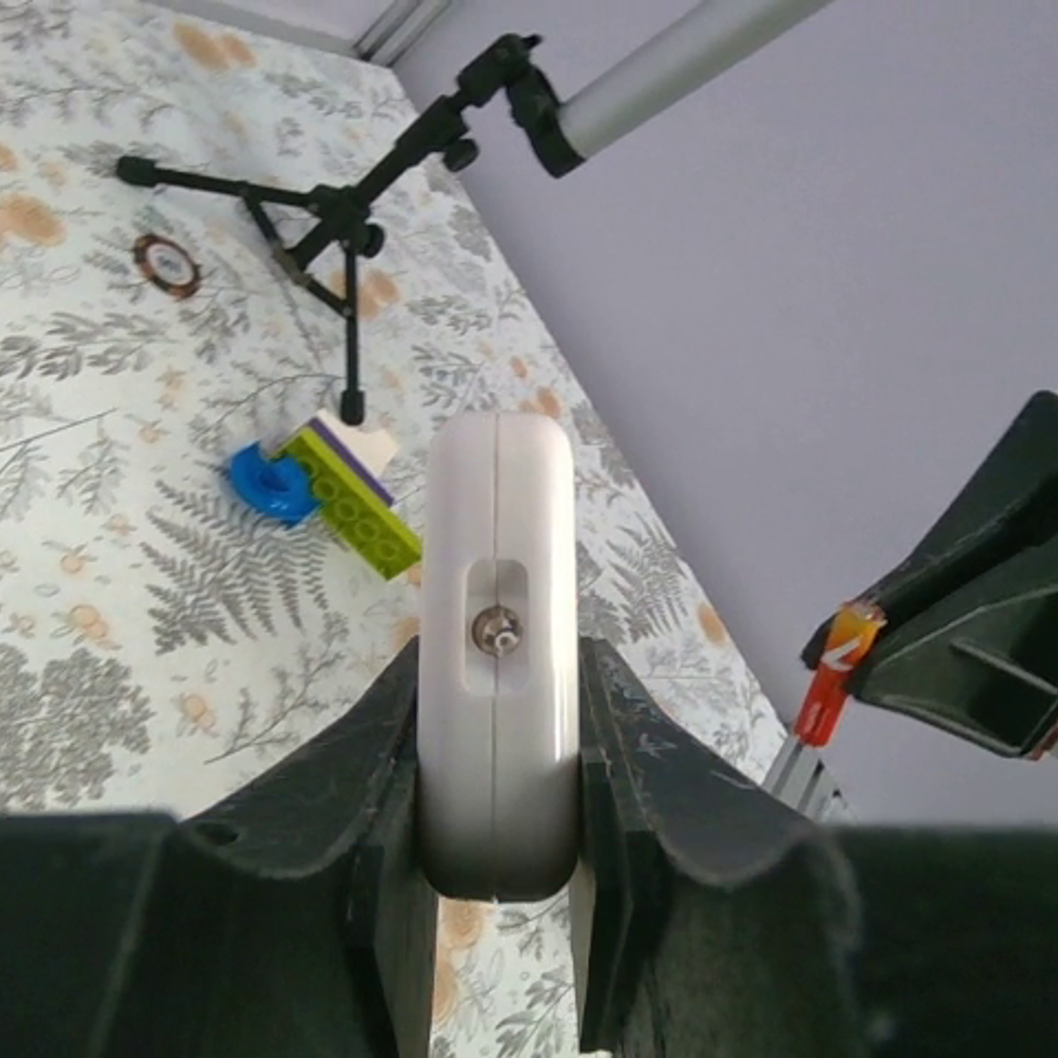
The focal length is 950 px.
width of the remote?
Best guess: 17 mm.
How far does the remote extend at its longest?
That's around 52 mm.
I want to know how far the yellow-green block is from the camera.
Maybe 514 mm.
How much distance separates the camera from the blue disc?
489 mm from the camera.
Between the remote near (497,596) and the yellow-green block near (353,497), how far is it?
That's roughly 426 mm.
